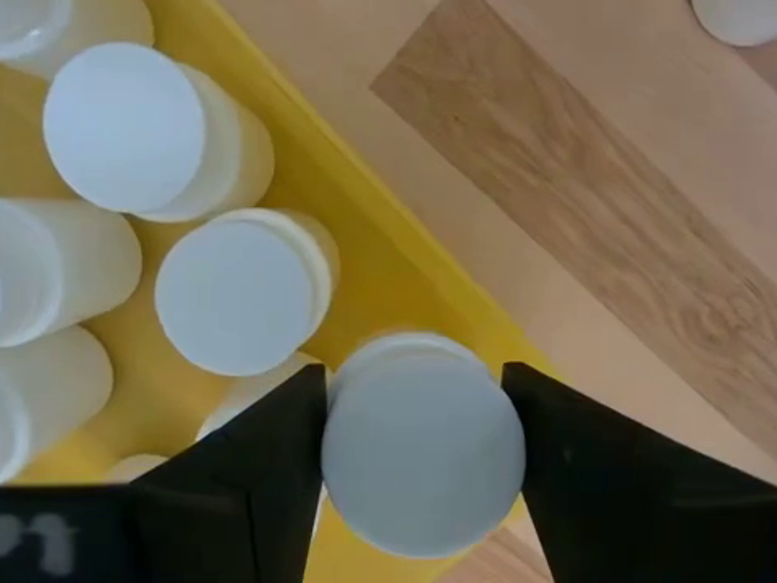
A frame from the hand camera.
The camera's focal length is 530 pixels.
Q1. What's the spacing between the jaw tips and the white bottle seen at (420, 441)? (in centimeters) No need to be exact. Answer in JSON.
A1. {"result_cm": 2}

